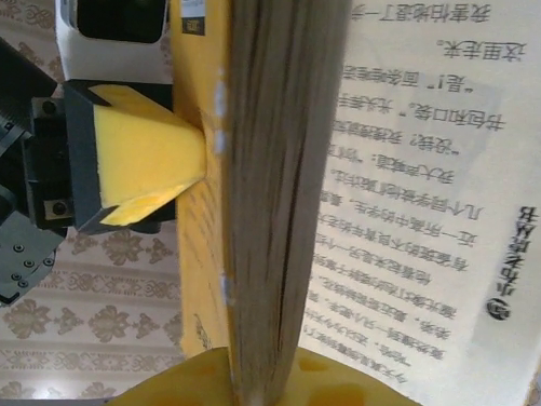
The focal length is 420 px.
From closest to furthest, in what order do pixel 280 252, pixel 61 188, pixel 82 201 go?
pixel 280 252, pixel 82 201, pixel 61 188

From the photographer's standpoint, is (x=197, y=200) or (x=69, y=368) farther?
(x=69, y=368)

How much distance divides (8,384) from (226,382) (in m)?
0.78

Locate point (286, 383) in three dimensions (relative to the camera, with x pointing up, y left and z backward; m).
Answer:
(-0.031, -0.003, -0.072)

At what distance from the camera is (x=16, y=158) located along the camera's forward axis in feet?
0.81

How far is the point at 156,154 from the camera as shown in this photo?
0.450 ft

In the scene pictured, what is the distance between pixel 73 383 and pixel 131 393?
773mm

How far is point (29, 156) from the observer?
0.569ft

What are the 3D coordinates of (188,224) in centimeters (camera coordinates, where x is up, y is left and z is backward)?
(-0.8, 3.2, -16.3)

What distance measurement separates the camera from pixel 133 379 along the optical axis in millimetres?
759

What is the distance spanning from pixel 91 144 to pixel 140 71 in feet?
0.24

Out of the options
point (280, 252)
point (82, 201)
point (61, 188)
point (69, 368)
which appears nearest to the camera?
point (280, 252)

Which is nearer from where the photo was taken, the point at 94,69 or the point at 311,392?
the point at 311,392

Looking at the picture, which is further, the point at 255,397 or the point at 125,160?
the point at 125,160

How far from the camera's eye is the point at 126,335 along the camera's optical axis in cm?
75.1

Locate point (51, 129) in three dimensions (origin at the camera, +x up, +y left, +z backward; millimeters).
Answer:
(33, 98, -183)

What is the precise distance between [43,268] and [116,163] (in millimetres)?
168

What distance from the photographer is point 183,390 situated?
0.07 m

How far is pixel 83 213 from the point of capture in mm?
160

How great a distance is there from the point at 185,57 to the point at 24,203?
17.4 centimetres

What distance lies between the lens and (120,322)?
744mm

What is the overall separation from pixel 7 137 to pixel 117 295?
0.57 meters

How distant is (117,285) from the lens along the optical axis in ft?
2.42
